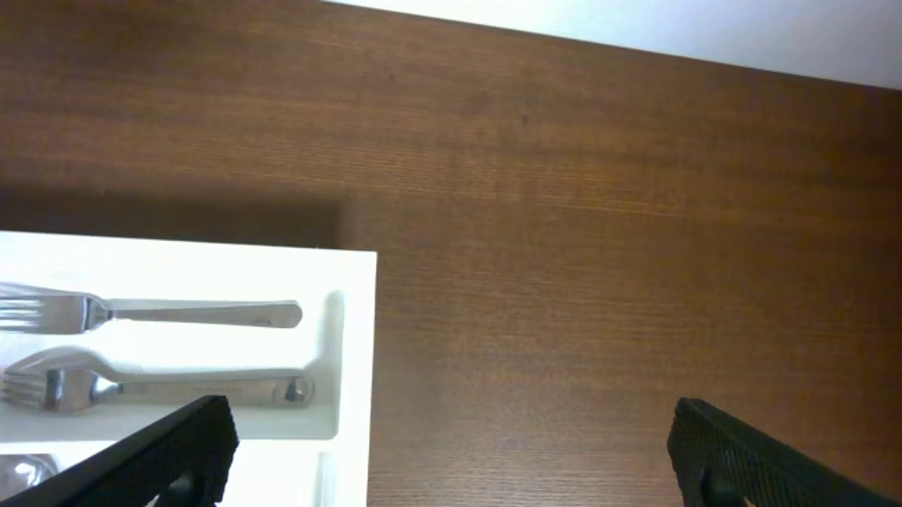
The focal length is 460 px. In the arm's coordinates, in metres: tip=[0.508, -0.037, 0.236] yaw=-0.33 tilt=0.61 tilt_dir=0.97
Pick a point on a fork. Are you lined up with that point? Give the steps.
Fork: at (71, 311)
Going straight down, the gripper lands at: (387, 351)
Error right in the image ≈ -0.208 m
Error up in the image ≈ 0.026 m
Image right, in the arm's axes = (cos(yaw), sin(yaw)) = (cos(-0.33), sin(-0.33)) = (0.946, -0.324)
Image up, in the arm's axes = (-sin(yaw), cos(yaw)) = (0.324, 0.946)
Move = error right × image right + error up × image up = -0.208 × (0.946, -0.324) + 0.026 × (0.324, 0.946) = (-0.188, 0.092) m
Target = tip + move = (0.508, -0.037) + (-0.188, 0.092) = (0.320, 0.055) m
Length of the move = √((-0.188)² + 0.092²) = 0.209 m
Lined up (within 0.02 m)? 0.209 ≥ 0.02, so no
